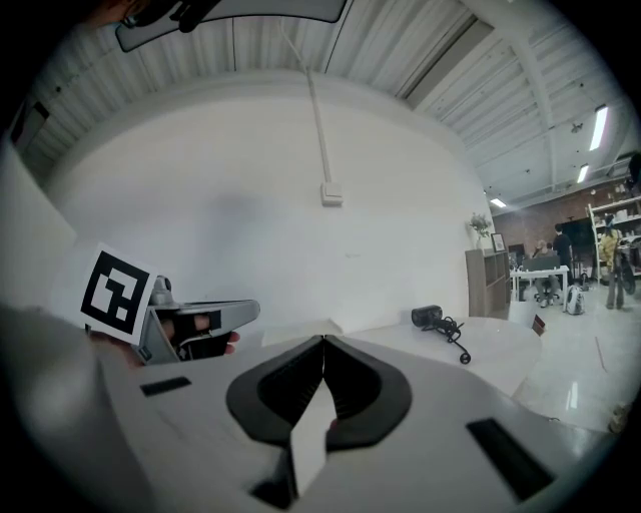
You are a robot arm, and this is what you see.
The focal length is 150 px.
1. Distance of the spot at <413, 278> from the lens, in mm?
686 mm
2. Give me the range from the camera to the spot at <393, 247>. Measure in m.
0.672 m
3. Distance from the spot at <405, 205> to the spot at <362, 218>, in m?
0.294 m
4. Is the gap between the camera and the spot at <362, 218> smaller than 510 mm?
Nope
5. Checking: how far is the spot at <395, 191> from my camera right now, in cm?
71.5 cm
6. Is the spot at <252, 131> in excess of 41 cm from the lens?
Yep
